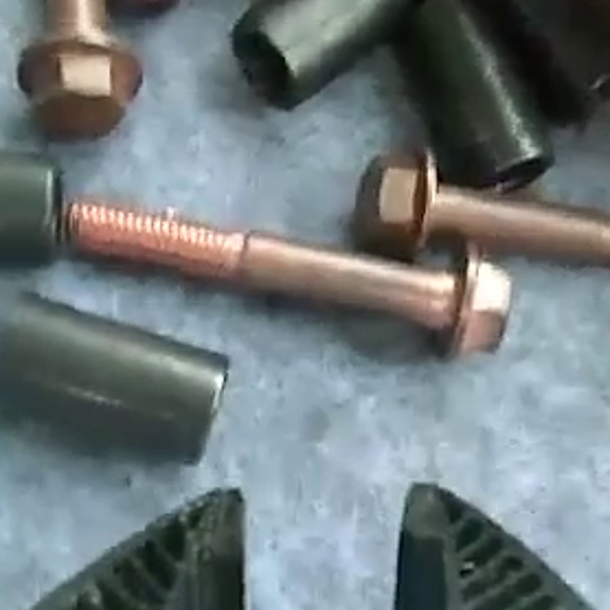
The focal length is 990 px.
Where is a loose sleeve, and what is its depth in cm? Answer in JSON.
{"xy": [102, 378], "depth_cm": 14.5}
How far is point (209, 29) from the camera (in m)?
0.18
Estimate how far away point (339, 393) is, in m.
0.17
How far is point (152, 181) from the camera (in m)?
0.17
